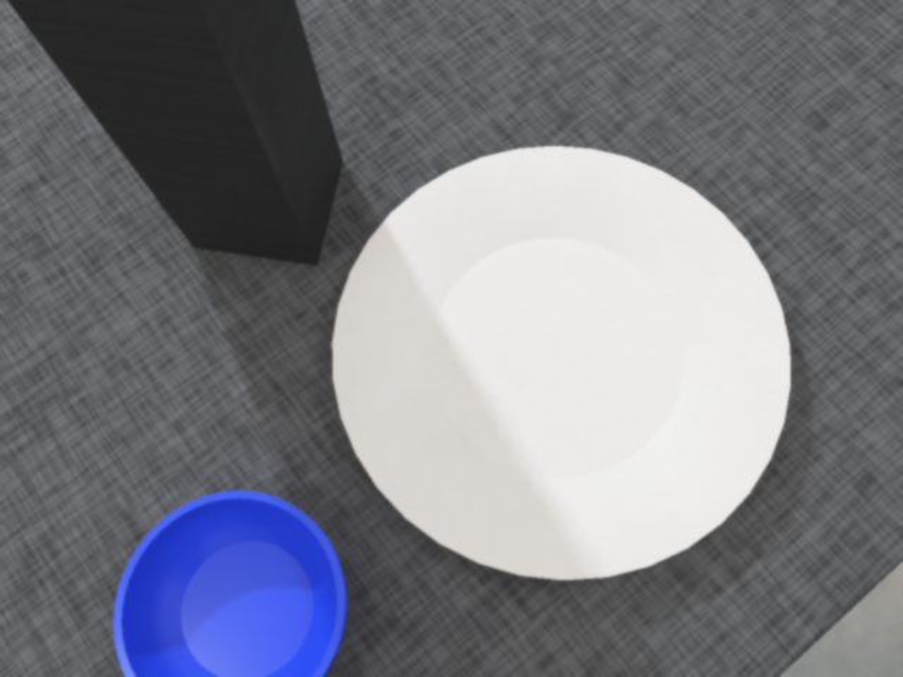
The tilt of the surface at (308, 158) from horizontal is 90°.
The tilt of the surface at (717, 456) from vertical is 79°.
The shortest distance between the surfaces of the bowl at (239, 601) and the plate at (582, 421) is 2.8 centimeters.
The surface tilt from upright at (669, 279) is 68°.
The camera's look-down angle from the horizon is 71°.
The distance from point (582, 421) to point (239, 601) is 16.1 centimeters.
